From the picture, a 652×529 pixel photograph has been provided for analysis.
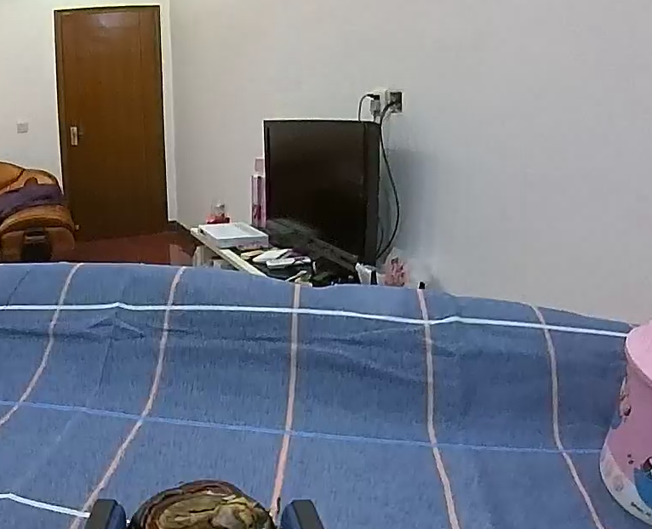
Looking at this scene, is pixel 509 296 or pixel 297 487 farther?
pixel 509 296

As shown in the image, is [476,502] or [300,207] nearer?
[476,502]

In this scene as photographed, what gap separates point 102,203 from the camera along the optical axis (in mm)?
4099

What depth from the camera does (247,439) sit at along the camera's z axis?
283 millimetres

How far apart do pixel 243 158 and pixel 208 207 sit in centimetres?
80.3

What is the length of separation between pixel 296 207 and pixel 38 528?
72.38 inches

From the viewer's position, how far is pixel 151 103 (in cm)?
415.1

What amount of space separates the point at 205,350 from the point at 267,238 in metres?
1.846

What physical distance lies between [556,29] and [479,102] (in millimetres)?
327

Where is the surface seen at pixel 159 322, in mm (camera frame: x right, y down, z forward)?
(-115, 39, 348)

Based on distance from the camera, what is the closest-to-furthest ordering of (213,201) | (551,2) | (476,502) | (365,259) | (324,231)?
(476,502) < (551,2) < (365,259) < (324,231) < (213,201)

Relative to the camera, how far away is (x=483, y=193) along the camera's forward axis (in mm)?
1344

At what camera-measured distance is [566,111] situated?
3.484ft

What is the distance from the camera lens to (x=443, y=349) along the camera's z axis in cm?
33.7

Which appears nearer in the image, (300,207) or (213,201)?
(300,207)

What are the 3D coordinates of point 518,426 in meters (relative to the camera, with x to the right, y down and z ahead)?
(0.129, 0.096, 0.312)

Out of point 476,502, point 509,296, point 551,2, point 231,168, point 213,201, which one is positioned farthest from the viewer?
point 213,201

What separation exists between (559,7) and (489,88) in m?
0.317

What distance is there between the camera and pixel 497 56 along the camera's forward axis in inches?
48.02

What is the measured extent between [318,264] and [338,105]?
2.091 feet

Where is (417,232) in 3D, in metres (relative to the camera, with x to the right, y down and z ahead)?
(0.286, -0.105, 1.617)

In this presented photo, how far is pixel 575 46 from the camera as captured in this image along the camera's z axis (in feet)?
3.278

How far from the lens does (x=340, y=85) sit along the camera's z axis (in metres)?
1.926
